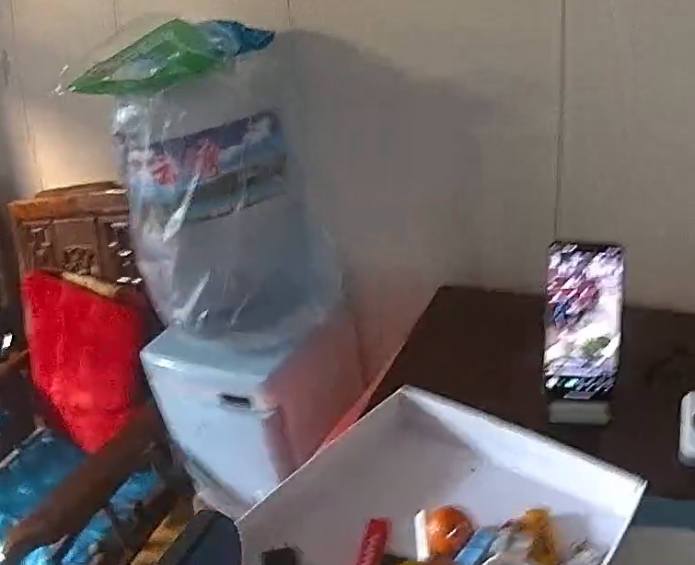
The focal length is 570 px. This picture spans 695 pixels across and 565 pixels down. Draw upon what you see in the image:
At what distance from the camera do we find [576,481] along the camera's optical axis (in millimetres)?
428

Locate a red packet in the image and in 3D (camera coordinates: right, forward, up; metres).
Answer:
(370, 559), at (0.011, 0.399, -0.210)

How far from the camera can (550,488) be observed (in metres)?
0.446

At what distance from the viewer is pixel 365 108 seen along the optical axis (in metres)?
0.809

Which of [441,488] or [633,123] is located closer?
[441,488]

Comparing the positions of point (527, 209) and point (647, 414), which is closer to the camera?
point (647, 414)

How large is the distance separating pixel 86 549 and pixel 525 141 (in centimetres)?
97.6

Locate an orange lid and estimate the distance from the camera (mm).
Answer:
[448,523], 393 mm

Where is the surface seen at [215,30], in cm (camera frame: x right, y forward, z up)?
(-18.9, 69.9, 33.8)

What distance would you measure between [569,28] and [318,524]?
25.09 inches

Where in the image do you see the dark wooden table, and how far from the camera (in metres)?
(482, 337), 0.681 metres

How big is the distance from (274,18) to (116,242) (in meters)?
0.536

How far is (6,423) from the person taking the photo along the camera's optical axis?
49.42 inches

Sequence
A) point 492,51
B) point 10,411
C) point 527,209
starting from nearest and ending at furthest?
point 492,51 → point 527,209 → point 10,411

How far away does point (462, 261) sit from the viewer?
0.842m

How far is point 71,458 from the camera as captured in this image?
1.173 metres

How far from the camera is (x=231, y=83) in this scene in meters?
0.660

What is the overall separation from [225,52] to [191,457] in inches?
25.33

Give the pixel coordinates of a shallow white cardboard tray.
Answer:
(508, 438)

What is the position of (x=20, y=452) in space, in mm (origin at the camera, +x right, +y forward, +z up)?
(-856, 1228, -379)

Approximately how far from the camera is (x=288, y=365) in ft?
2.578
